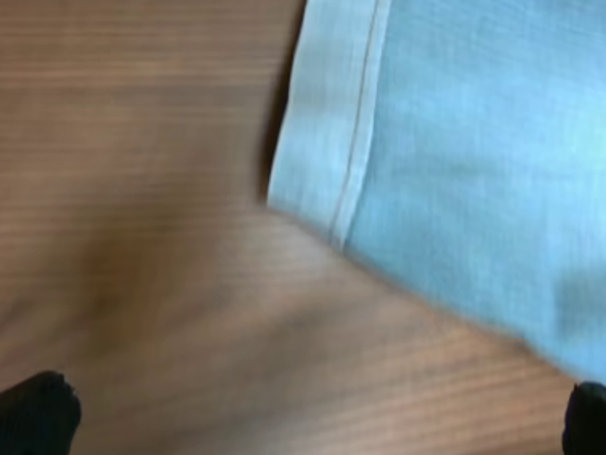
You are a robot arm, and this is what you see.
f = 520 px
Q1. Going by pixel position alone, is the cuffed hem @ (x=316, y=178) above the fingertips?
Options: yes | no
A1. yes

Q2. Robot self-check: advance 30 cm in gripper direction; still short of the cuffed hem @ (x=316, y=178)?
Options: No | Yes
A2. No

